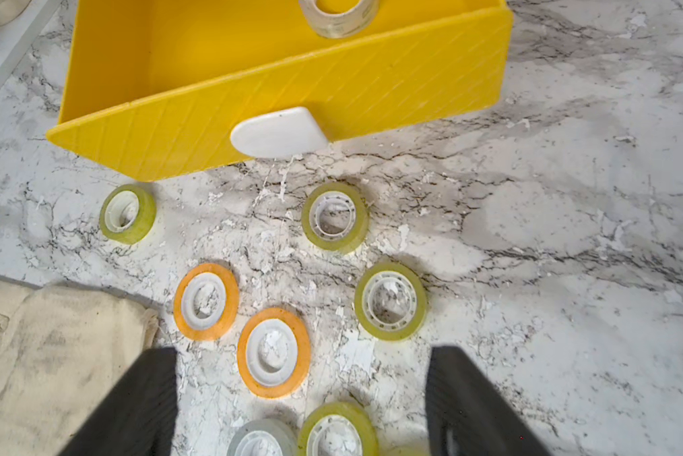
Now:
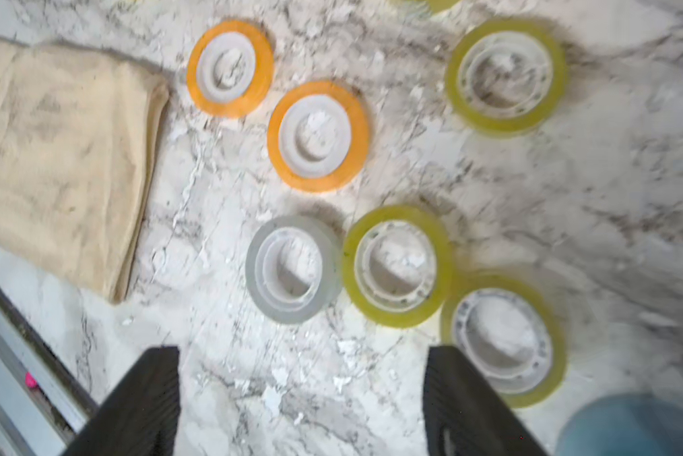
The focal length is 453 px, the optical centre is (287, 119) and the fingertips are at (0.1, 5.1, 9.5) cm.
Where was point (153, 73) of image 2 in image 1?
[147, 308]
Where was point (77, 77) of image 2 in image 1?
[82, 314]
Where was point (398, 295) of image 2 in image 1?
out of view
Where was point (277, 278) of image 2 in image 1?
out of view
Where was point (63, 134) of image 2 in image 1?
[67, 365]
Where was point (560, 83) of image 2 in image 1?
[424, 303]
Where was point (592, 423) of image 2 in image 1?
out of view
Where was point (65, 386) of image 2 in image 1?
out of view
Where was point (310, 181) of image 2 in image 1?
[271, 389]
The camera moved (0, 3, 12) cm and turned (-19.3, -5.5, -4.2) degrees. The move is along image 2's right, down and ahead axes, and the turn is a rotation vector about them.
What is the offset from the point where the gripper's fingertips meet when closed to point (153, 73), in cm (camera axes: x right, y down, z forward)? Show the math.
Same point in image 1: (147, 308)
Lens distortion: small, but non-square pixels can throw off triangulation
Estimated depth ≈ 27.6 cm
Right of the camera ≈ -8.2 cm
Down from the camera ≈ -2.6 cm
From the fingertips = (right, down, depth) - fingertips = (-8.2, -2.6, 27.6) - (0.1, 5.1, 9.5) = (-8.3, -7.7, 18.1) cm
Between the fingers? no
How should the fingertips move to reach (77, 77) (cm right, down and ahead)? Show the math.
Same point in image 1: (82, 314)
Lens distortion: small
Corrected for the turn = (82, 314) rotated by (19.3, 5.5, 4.2) degrees = (138, 135)
Shift in x = 138 - 77 = 61 px
Pixels from centre = 138 - 287 = -149 px
Depth = (focal length * move right - pixels from centre * move ahead) / shift = (453 * 0 - (-149) * 12) / 61 = (0 - (-1788)) / 61 = 1788 / 61 = 29.3 cm
Right of the camera ≈ -13.6 cm
Down from the camera ≈ -2.5 cm
From the fingertips = (right, down, depth) - fingertips = (-13.6, -2.5, 29.3) - (0.1, 5.1, 9.5) = (-13.7, -7.6, 19.8) cm
Between the fingers? no
